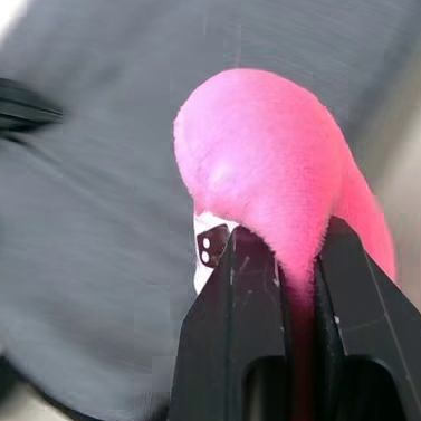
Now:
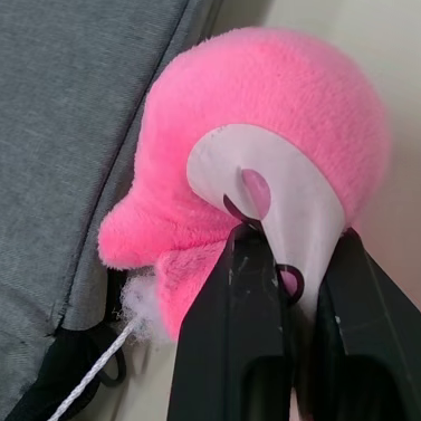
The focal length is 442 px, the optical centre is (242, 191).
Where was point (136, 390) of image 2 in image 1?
hidden
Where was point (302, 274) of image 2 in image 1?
moved
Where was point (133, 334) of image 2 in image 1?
hidden
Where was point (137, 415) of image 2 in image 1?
hidden
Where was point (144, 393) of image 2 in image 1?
hidden
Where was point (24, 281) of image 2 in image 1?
hidden
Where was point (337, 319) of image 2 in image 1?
on the gripper
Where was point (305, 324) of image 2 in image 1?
on the gripper
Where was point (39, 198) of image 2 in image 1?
hidden
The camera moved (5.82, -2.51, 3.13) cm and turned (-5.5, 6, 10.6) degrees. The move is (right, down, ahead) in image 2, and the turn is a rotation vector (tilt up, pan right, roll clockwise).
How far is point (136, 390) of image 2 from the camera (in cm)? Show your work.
In image 1: hidden, so can't triangulate
Depth ≈ 14.2 cm
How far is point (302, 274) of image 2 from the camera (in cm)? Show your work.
In image 1: it moved, so can't triangulate
Depth ≈ 7.0 cm
